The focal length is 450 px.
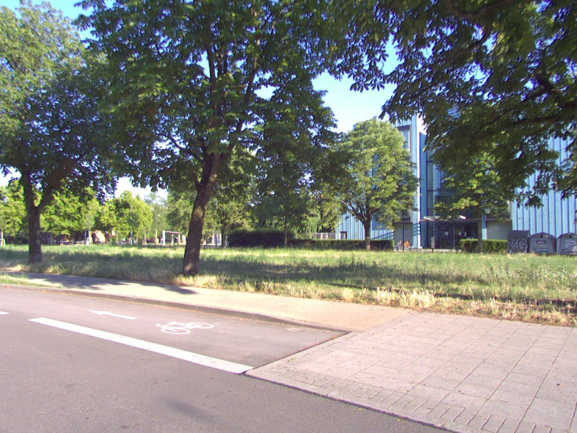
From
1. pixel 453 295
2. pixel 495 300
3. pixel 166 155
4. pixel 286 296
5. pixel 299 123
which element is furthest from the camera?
pixel 166 155

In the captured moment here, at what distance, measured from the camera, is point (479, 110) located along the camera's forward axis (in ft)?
33.6

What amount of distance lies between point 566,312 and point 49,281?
43.5 ft

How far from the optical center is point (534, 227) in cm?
4254

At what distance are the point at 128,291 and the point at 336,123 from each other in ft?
24.3

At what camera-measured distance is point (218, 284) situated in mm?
11488

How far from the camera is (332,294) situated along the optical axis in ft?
31.2

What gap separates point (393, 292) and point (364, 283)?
179 centimetres

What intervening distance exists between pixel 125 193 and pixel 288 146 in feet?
232

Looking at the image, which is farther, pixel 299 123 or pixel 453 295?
pixel 299 123

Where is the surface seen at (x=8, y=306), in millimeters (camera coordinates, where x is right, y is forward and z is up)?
(-5859, 9149, -1827)

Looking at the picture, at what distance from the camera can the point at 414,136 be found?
49.2m

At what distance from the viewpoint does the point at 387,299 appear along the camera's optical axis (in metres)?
8.65

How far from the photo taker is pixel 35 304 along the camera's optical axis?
9.45m

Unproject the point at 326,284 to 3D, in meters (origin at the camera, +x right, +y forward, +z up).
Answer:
(0.90, 11.02, -1.61)

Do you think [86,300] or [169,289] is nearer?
[86,300]

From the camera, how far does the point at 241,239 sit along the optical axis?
2095 inches

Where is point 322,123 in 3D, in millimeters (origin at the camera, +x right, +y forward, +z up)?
(914, 12337, 2440)

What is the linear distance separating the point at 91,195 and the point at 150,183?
6.76 meters

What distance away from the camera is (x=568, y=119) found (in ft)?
31.6

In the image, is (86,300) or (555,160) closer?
(86,300)

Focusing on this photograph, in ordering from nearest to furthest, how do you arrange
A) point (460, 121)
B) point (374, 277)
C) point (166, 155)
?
point (460, 121) < point (166, 155) < point (374, 277)

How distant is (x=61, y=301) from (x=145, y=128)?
19.8 ft
